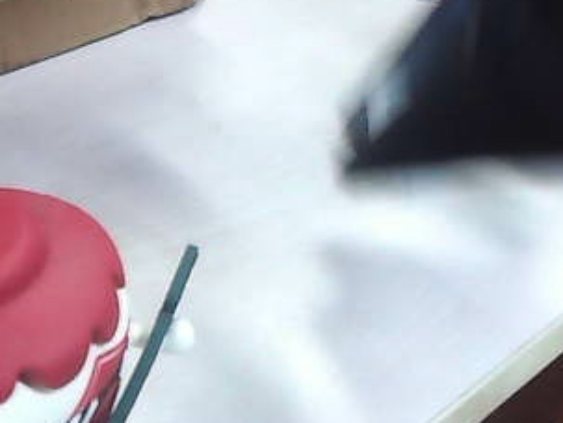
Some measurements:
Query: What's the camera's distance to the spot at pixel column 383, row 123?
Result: approx. 22.7 cm
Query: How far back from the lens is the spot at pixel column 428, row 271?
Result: approx. 27.1 cm
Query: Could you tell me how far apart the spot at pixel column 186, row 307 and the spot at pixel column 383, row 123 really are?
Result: approx. 8.1 cm
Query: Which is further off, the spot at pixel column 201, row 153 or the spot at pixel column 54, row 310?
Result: the spot at pixel column 201, row 153
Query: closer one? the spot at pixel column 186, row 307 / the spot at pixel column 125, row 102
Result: the spot at pixel column 186, row 307
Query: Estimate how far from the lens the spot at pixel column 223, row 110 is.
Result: approx. 32.9 cm
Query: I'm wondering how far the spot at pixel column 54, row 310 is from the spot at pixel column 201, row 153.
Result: approx. 14.8 cm
